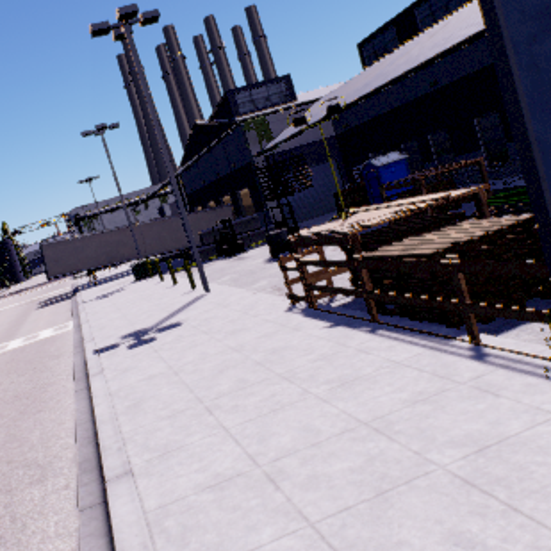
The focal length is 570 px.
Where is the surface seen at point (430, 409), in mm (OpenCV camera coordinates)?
(1570, 1405, 6377)

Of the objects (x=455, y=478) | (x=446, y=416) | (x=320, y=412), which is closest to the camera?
(x=455, y=478)

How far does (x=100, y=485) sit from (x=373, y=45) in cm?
3689

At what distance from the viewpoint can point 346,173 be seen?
40299 mm

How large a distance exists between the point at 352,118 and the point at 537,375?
108 feet

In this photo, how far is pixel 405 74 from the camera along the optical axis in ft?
70.3

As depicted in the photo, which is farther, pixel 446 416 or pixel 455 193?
pixel 455 193

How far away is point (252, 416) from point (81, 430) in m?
3.59

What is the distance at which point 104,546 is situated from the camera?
18.2 feet

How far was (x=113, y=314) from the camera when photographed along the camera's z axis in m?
21.7

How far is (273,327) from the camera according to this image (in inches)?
476

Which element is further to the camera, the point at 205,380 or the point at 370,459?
the point at 205,380

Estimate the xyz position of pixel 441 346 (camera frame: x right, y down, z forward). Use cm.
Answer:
(217, 96, 822)

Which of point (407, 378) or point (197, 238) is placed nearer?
point (407, 378)

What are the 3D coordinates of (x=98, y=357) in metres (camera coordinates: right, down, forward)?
(-4.53, 2.07, 13.97)

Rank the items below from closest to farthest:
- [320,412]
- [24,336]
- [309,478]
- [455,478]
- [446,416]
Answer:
[455,478]
[309,478]
[446,416]
[320,412]
[24,336]

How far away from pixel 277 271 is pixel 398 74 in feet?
28.8

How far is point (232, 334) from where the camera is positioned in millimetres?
12474

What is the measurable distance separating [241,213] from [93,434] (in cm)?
3621

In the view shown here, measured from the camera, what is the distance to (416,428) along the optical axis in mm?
6012

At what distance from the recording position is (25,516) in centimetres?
679

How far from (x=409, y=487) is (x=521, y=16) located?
3.91 m

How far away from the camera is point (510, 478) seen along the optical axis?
481 cm
